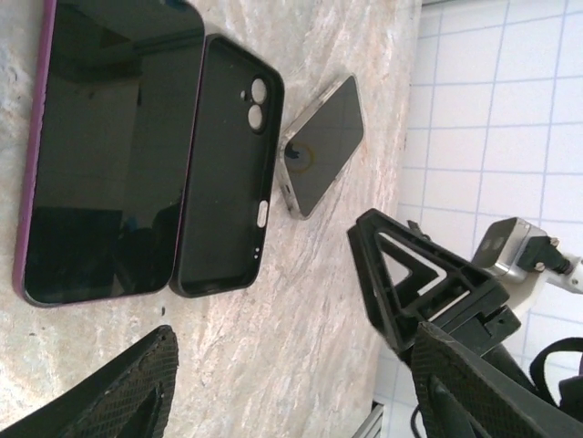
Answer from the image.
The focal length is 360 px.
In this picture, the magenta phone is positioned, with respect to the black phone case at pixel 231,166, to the left.
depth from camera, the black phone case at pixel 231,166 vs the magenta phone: farther
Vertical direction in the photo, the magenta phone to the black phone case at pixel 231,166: down.
